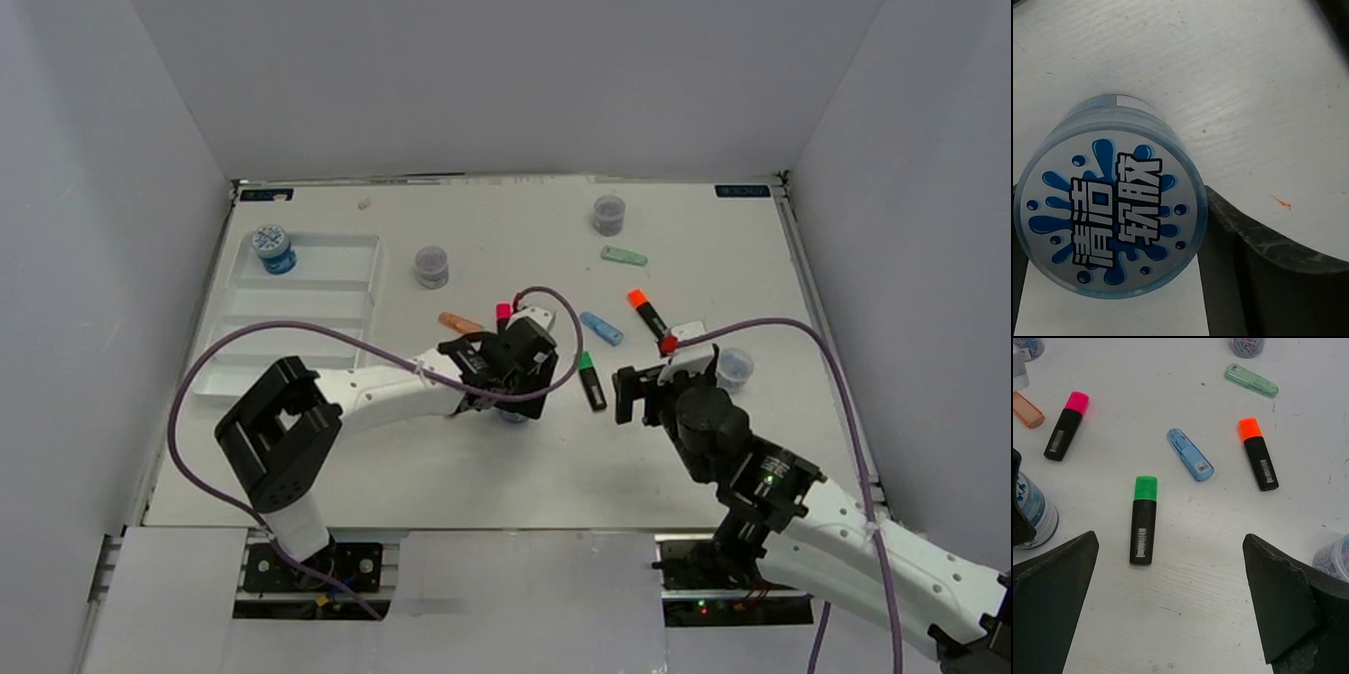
Say whether pixel (1055, 49) sits closer to the lens than the blue jar located at (1111, 194) does.
Nope
Between pixel (1311, 59) and pixel (1345, 235), which is further from where the shot was taken? Reply in plain English.
Pixel (1345, 235) is further.
What's the distance to pixel (1104, 257) from the camera position? Round it. Reply in plain English.
Its depth is about 12cm.
Depth reading at pixel (1269, 37)? Round it. Reply in plain English.
Somewhere near 17cm.
Please compute the straight-line distance between pixel (1269, 37) and the blue jar located at (1111, 194). Round it. Reply in plain English.
12cm
distance camera pixel (1267, 39)
Round it. Reply in plain English.
The camera is 17cm from pixel (1267, 39).
